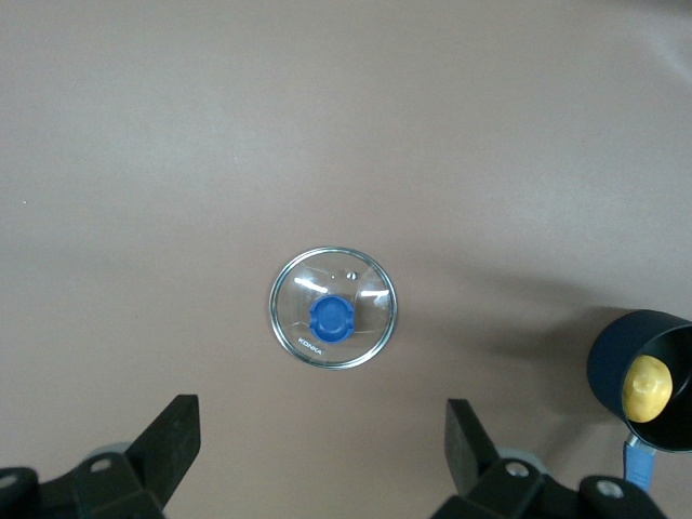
1. I want to know how far point (629,344) is from the camera. Answer in centimetres. Answer in JSON.
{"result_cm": 52.5}
2. How far are point (103,403) and point (211,260) from each other? Answer in centimetres. Answer in JSON.
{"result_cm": 26.6}
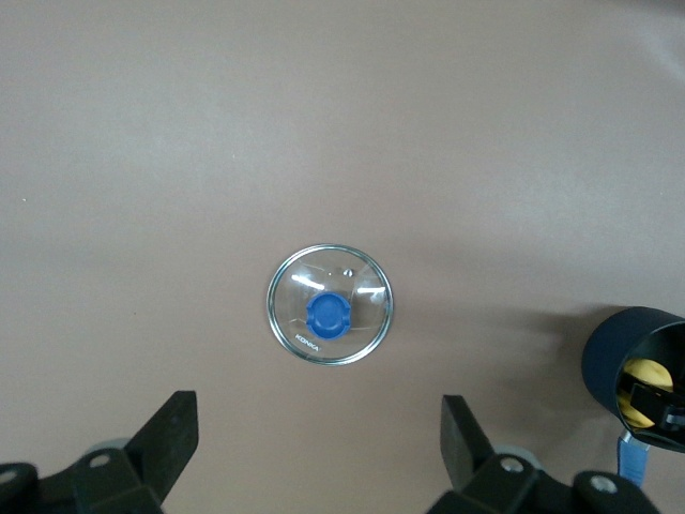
3. I want to know how far point (200,195) is from the camera. Answer in centimetres. Answer in JSON.
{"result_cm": 55.2}
4. How far are point (576,311) and point (232,252) from each other? Answer in centimetres. Answer in JSON.
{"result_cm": 48.7}
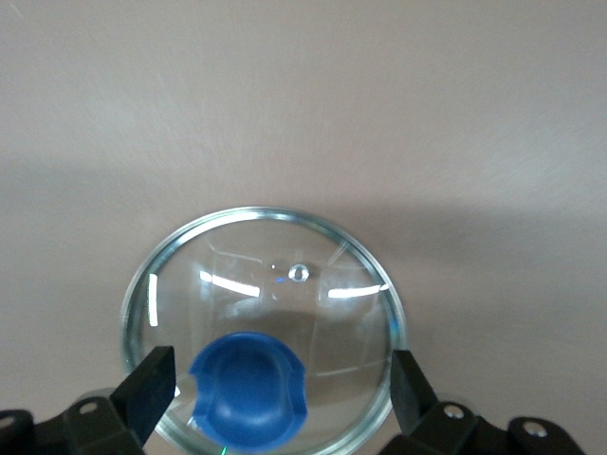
5. I want to know how far point (136,144) is from the camera. Answer in centimetres. Answer in JSON.
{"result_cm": 21.5}
6. How far are point (37,185) and point (478,17) from each other? Answer in centimetres. Answer in JSON.
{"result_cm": 27.4}
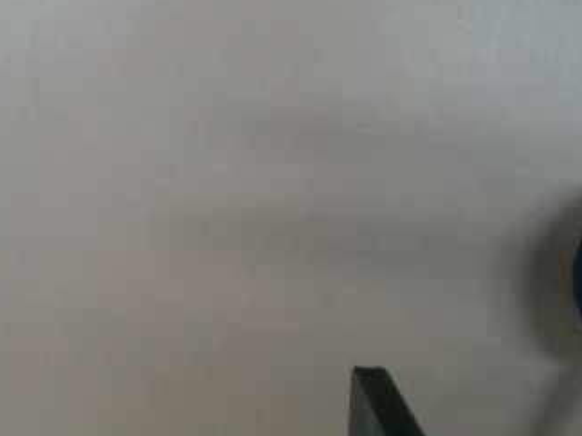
7. I want to know how far point (476,418) is from the camera. Answer in centimetres. Answer in JSON.
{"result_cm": 70.1}
8. How far are point (532,272) and point (263,8) from each other? Answer in centimetres. Answer in JSON.
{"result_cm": 34.1}
